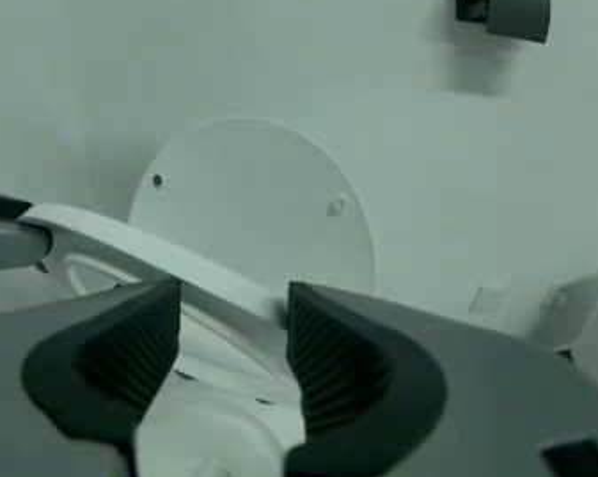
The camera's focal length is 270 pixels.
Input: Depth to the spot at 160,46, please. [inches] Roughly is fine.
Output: 19 inches
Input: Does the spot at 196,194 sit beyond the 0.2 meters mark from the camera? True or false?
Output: true
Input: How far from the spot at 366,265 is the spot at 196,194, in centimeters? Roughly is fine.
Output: 23 centimeters
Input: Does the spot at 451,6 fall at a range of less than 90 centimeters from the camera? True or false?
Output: true
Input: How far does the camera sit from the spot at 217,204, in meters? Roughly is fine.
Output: 0.34 meters
